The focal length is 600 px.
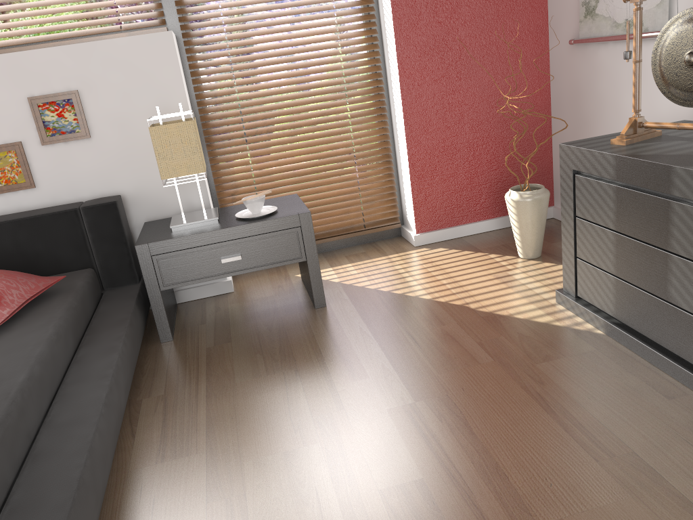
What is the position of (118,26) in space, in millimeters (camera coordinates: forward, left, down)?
(2746, 1045, -1070)

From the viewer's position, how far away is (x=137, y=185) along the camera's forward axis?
269cm

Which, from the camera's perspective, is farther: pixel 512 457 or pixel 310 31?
pixel 310 31

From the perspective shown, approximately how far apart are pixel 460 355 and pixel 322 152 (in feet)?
5.05

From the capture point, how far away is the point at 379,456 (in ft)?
5.18

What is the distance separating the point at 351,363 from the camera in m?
2.07

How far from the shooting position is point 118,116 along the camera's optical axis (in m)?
2.59

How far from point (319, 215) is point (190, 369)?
126 cm

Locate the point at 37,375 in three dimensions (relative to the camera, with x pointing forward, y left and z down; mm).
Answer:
(1673, 861, 322)

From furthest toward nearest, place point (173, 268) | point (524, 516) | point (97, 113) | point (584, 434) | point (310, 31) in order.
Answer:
1. point (310, 31)
2. point (97, 113)
3. point (173, 268)
4. point (584, 434)
5. point (524, 516)

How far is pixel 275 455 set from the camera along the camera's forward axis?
165cm

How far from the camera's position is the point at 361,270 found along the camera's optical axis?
2938 millimetres

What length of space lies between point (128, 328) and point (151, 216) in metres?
0.73

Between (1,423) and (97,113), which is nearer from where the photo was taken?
(1,423)

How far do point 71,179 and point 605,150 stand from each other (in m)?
2.14

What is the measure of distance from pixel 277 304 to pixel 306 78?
45.2 inches

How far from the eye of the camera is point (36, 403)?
1616 mm

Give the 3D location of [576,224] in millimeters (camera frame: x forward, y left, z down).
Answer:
(2085, -798, -123)

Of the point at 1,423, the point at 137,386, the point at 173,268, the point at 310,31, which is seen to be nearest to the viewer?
the point at 1,423

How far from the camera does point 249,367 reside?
215cm

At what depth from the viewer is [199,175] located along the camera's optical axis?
2.74 meters

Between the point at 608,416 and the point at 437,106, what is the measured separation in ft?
6.04

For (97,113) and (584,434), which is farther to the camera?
(97,113)
